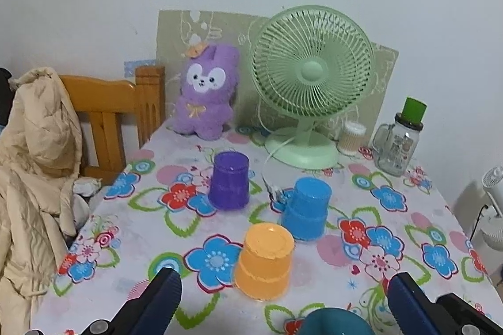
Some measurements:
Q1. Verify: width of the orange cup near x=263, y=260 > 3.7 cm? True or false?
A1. True

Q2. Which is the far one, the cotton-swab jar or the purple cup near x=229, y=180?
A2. The cotton-swab jar

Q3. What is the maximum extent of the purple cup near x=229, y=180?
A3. 9.3 cm

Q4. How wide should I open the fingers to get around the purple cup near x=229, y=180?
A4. 5.9 cm

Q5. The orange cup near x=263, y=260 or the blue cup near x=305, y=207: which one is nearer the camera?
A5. The orange cup

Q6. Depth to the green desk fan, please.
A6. 43.0 cm

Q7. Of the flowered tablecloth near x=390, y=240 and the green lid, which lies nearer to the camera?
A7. The flowered tablecloth

